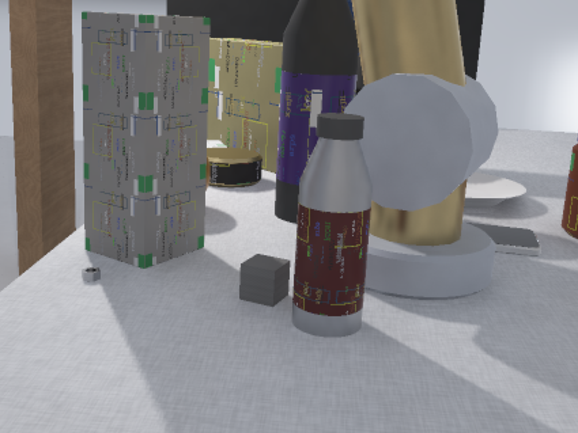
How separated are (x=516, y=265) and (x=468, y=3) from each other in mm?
852

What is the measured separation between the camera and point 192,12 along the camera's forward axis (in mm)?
1255

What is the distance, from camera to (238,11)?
1.268 meters

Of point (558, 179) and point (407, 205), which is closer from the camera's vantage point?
point (407, 205)

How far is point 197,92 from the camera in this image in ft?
1.895

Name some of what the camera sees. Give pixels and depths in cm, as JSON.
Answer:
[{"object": "box", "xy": [144, 135], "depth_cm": 53.6}, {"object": "bottle", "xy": [314, 61], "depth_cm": 66.7}, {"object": "block", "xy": [264, 280], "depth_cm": 50.6}]

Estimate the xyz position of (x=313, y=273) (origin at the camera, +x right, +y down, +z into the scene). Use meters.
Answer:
(0.016, 0.036, 0.457)

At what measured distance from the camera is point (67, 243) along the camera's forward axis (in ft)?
2.023

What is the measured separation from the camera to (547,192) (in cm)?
91.4

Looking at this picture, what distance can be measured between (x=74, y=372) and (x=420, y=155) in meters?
0.278

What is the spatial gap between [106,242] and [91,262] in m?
0.021

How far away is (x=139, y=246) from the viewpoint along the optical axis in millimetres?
564

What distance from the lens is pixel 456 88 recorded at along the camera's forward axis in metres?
0.515

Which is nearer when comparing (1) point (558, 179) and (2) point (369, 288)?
(2) point (369, 288)

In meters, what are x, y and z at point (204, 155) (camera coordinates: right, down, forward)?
(-0.072, -0.053, 0.601)

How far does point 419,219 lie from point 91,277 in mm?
253

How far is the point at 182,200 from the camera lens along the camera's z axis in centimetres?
58.9
